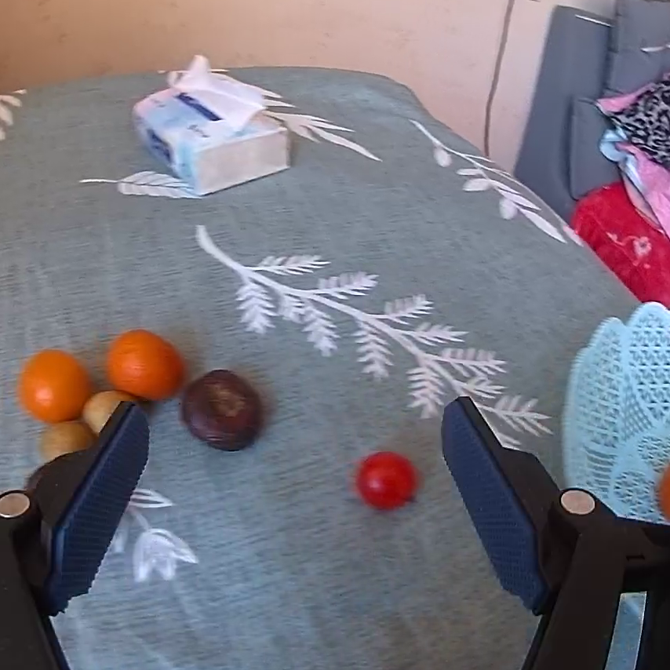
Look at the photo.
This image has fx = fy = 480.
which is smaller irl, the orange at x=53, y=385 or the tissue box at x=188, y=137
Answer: The orange
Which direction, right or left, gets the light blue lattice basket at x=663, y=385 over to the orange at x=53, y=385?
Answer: Left
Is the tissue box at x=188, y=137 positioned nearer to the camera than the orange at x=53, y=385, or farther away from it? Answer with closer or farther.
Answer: Farther
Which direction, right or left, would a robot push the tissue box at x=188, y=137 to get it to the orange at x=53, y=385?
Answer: Left
